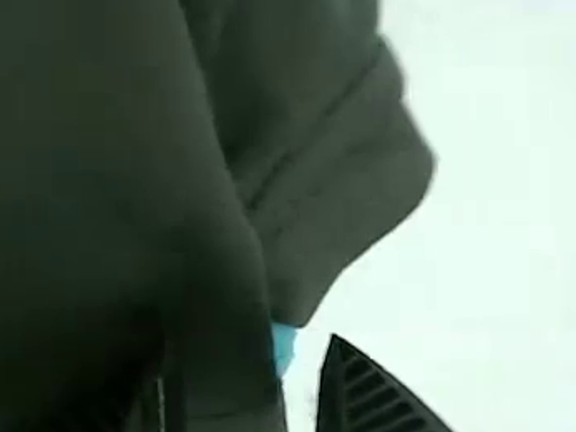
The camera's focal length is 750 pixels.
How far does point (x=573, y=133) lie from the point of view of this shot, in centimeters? About 17.6 centimeters.
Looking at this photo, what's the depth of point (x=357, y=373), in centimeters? Its depth is about 11.9 centimeters.
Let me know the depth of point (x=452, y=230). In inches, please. 7.0 inches, roughly.
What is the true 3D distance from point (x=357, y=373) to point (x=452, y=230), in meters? Approximately 0.068 meters.
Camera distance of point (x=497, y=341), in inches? Somewhere near 7.3 inches.
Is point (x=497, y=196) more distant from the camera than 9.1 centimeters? Yes
